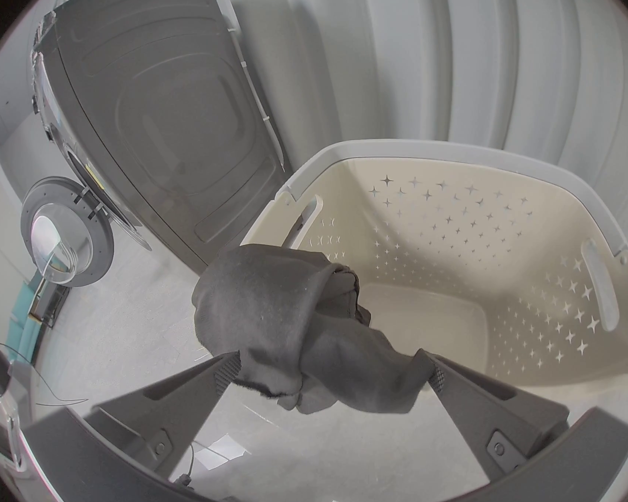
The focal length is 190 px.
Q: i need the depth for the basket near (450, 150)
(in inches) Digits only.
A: 7.8
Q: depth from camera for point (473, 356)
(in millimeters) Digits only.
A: 303
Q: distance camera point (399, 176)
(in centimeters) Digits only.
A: 25.0
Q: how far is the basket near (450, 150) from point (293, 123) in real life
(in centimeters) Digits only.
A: 54.1
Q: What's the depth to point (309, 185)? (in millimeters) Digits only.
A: 238
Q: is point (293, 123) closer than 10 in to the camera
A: No
